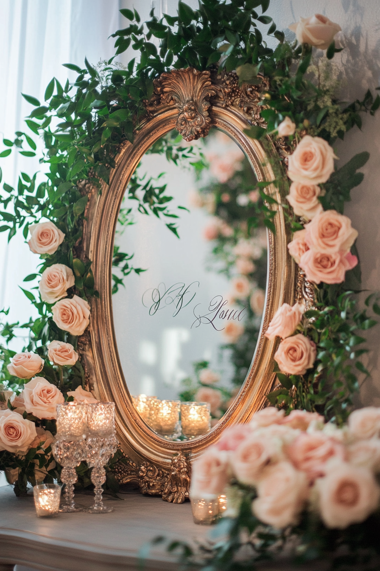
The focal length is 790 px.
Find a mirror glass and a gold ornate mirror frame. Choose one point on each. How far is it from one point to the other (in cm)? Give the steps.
Mirror glass: pixel (190, 282), depth ≈ 129.3 cm
Gold ornate mirror frame: pixel (99, 342), depth ≈ 136.8 cm
Offset across the image ≈ 18.8 cm
Depth offset = 136.8 - 129.3 = 7.5 cm
Straight-line distance = √(offset across the image² + depth offset²) = √(18.8² + 7.5²) = 20.2 cm
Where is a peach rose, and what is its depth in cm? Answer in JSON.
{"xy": [280, 495], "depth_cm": 91.4}
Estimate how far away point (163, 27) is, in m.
1.28
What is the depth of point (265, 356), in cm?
122.0
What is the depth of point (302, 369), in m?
1.16
